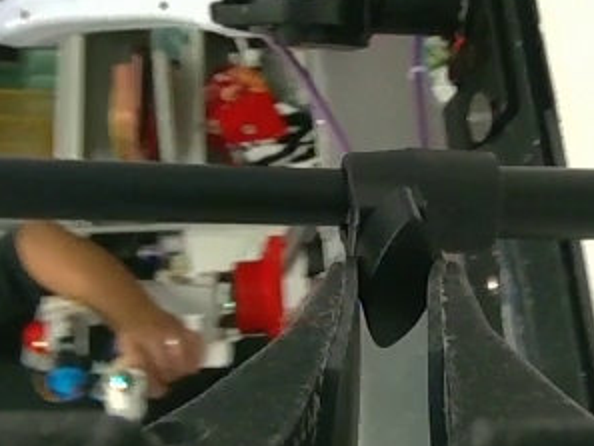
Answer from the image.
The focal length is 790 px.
Operator: Between point column 245, row 93 and point column 563, row 353, what's closest to the camera?
Robot: point column 563, row 353
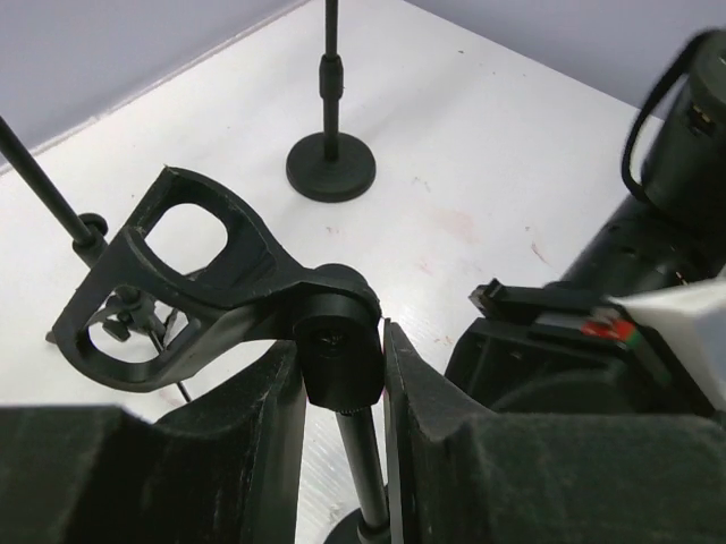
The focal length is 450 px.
Operator: Between point column 64, row 121 and point column 608, row 316, what's closest to the camera?
Robot: point column 608, row 316
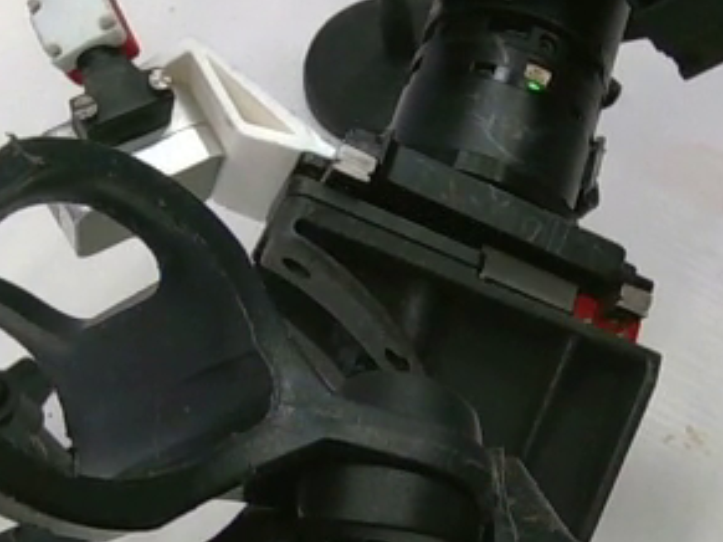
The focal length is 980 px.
Operator: Between point column 600, row 78 and point column 48, row 274, what's closest to the camera?
Robot: point column 600, row 78
